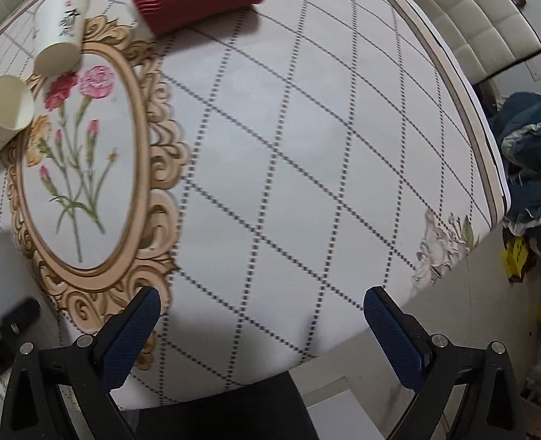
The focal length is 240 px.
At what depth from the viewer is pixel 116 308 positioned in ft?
0.53

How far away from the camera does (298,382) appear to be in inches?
36.39

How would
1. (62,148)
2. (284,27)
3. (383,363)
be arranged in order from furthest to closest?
(383,363), (284,27), (62,148)

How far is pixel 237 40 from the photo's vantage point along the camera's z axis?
0.574 feet

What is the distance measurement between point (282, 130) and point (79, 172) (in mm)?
175

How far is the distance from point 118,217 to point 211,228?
0.08 m

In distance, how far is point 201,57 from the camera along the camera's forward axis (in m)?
0.17

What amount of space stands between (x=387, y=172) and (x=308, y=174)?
7.3 centimetres

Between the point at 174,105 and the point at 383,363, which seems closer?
the point at 174,105

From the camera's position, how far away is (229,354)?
0.17 meters

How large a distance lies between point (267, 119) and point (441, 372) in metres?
0.19

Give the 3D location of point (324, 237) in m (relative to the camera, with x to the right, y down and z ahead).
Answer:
(0.041, 0.013, 0.184)

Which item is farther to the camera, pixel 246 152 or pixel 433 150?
pixel 433 150

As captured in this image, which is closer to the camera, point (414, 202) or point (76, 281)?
point (76, 281)

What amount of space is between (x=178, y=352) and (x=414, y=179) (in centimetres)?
25.6

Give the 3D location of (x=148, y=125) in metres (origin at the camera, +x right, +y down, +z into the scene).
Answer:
(-0.096, -0.075, 0.166)

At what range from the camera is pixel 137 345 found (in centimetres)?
7.7

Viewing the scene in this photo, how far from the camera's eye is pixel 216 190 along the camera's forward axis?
173 mm

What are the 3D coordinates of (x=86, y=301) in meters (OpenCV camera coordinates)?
(-0.158, 0.071, 0.158)

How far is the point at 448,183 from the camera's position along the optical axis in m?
0.20

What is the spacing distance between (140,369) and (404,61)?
1.342 feet

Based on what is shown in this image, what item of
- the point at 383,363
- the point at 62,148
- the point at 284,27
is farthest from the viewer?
the point at 383,363

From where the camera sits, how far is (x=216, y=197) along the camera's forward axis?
17.3 centimetres
